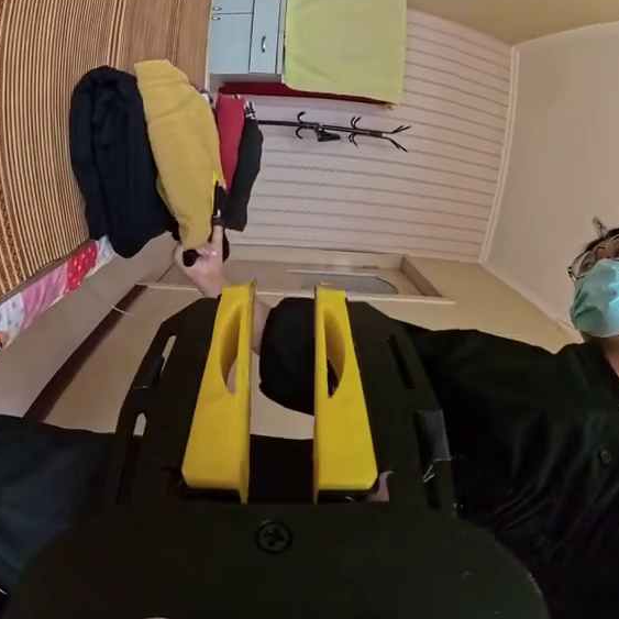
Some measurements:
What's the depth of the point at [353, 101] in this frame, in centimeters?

211.8 centimeters

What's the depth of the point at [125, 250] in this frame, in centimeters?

52.7 centimeters

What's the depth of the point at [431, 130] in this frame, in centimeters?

235.8 centimeters

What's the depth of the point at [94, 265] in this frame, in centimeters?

48.6 centimeters

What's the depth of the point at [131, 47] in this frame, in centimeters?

43.1 centimeters

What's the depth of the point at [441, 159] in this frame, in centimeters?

248.5 centimeters

